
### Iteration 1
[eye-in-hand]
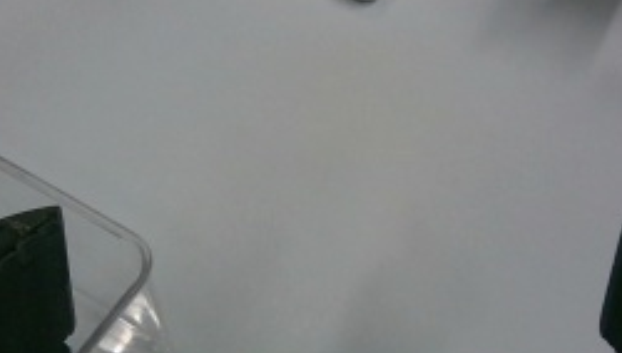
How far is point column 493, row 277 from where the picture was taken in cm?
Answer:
24.3cm

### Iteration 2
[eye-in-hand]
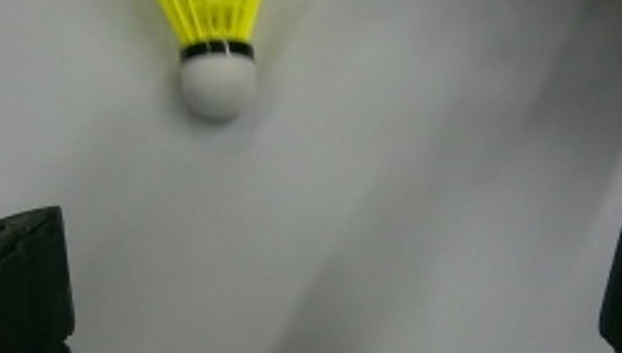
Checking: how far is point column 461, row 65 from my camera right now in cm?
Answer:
23.2cm
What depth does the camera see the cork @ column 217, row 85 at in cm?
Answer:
18.6cm

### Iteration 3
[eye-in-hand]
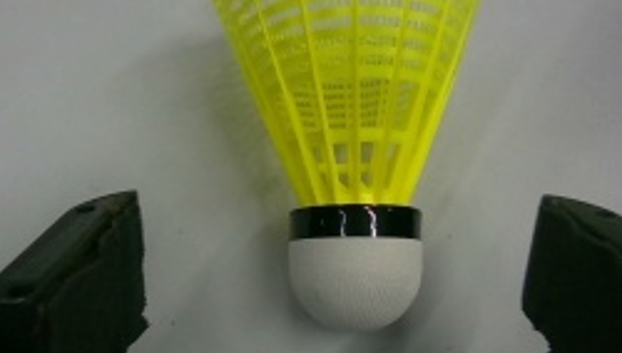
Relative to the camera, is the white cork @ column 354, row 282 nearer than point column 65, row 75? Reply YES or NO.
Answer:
YES

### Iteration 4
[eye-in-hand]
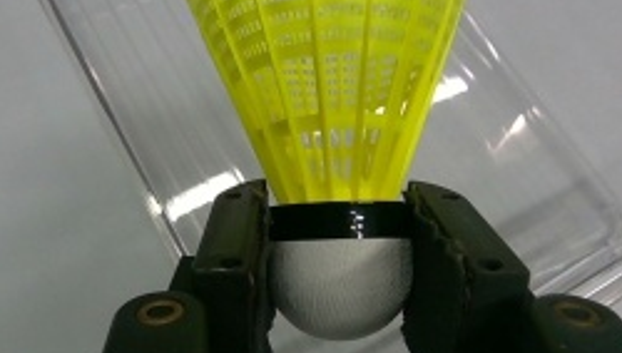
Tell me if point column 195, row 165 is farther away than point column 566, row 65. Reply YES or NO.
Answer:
NO
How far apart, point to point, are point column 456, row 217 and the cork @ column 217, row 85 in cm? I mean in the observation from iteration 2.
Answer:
10.0cm
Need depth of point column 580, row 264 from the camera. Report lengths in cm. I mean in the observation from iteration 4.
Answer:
20.3cm
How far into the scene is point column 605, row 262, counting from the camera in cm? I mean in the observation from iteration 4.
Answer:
20.5cm
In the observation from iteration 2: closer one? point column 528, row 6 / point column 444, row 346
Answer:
point column 444, row 346
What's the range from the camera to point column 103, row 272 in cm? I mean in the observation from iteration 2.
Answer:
17.6cm
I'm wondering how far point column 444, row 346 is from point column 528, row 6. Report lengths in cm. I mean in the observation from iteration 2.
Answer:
15.7cm
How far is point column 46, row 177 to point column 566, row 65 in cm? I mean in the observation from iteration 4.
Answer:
21.6cm
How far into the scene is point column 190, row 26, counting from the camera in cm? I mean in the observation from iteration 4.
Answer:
22.6cm
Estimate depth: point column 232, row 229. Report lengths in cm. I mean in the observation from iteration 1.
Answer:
24.4cm
